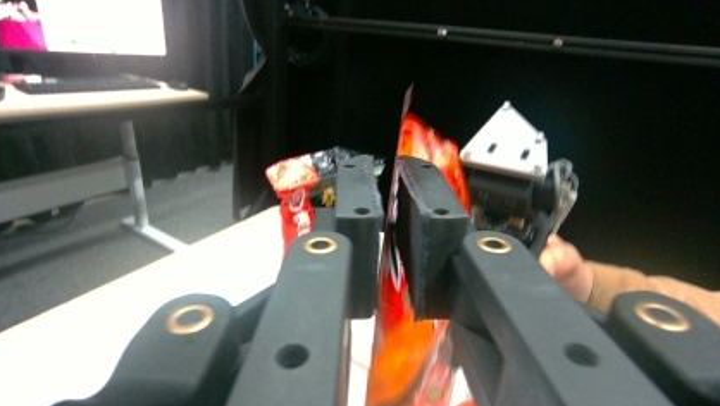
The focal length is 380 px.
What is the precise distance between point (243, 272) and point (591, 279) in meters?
0.451

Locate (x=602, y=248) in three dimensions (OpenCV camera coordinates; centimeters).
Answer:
(67.7, 12.8, 103.9)

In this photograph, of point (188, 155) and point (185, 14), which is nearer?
point (185, 14)

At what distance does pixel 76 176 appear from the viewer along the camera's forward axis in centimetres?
158.4

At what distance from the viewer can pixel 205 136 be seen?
2.617 metres

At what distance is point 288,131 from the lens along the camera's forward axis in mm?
1574

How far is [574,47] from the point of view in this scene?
3.018 ft

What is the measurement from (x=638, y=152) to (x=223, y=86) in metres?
2.409

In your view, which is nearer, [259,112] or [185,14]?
[259,112]

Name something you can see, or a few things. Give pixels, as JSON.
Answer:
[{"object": "bag", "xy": [397, 257]}]

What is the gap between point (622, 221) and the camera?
0.996m

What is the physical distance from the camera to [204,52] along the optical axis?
2382 millimetres

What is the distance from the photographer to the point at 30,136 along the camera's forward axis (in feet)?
5.628

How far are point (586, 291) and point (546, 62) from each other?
32.44 inches

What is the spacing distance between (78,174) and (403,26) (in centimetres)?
147.9

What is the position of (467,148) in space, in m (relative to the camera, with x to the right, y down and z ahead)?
(0.076, -0.039, 0.266)

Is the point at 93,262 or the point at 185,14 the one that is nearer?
the point at 93,262

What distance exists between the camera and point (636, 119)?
927mm
